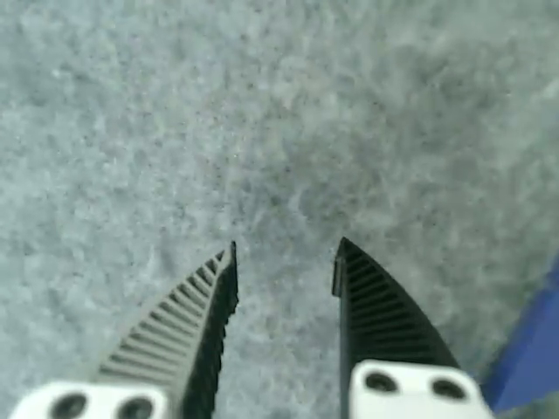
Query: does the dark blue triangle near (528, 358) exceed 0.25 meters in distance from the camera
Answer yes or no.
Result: no
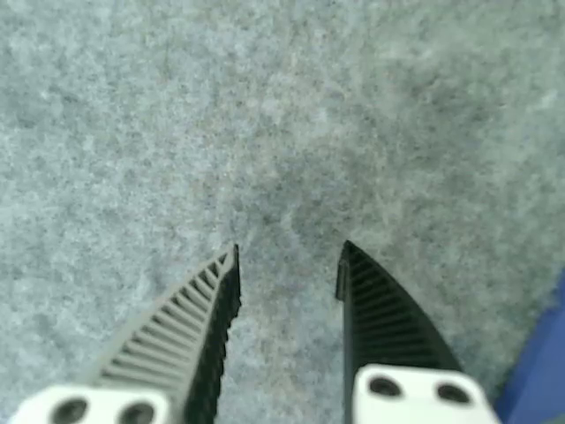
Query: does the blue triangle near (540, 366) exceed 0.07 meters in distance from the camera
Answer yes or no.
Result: yes
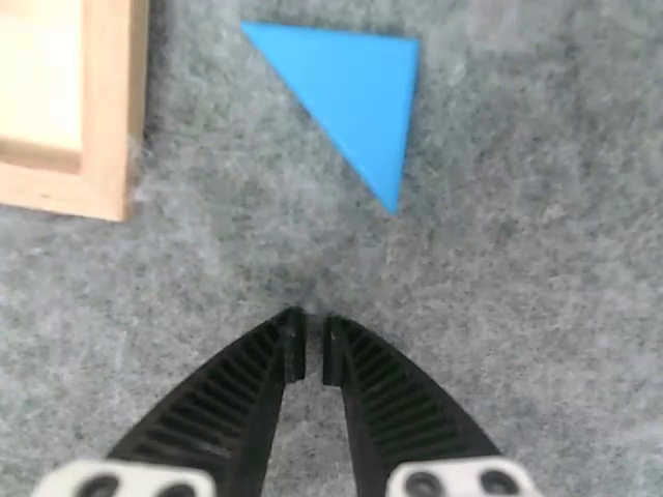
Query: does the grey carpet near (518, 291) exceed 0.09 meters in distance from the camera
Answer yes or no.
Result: yes
